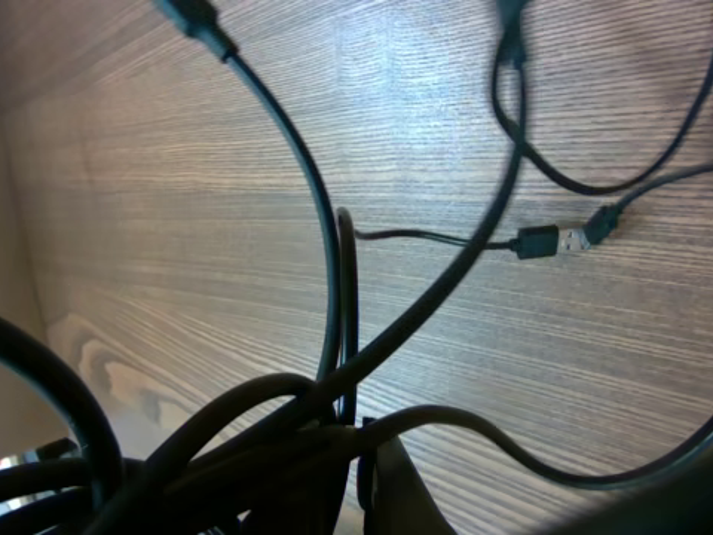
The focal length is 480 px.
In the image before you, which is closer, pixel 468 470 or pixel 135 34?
pixel 468 470

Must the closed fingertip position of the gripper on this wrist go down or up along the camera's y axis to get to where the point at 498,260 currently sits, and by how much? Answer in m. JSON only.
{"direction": "up", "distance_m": 0.038}

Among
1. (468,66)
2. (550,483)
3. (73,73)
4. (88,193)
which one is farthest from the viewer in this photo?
(88,193)

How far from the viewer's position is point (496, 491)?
277 mm

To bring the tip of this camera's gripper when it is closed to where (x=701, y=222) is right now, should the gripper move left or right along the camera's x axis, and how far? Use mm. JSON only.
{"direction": "right", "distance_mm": 137}

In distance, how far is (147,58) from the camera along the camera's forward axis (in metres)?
0.403

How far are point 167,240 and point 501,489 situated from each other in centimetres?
34.5

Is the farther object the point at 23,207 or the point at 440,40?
the point at 23,207

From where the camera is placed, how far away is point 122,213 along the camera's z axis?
48.9 centimetres

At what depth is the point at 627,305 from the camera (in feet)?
0.698

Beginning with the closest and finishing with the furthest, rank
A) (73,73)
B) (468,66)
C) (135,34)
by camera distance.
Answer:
(468,66), (135,34), (73,73)

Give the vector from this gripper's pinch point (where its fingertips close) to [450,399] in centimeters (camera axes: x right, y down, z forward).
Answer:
(5.7, 4.2, 18.8)

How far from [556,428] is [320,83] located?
0.770 feet

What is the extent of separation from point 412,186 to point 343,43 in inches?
3.63

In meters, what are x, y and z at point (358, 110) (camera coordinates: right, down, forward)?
(0.001, -0.091, 0.280)

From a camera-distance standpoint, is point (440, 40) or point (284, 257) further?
point (284, 257)

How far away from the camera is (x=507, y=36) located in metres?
0.219

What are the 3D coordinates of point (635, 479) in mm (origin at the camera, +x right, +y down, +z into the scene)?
(131, 100, 227)

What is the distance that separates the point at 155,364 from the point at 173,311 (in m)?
0.090

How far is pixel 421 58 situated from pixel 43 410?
79.9 cm

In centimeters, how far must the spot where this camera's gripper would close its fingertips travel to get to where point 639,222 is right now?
17.1

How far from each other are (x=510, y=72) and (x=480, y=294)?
11.0cm

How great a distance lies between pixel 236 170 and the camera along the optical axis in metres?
0.360

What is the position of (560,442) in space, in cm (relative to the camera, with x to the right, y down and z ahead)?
(10.4, 8.9, 24.6)

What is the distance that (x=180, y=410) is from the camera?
0.504 m

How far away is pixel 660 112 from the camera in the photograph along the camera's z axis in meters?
0.190

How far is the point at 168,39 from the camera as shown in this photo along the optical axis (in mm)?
379
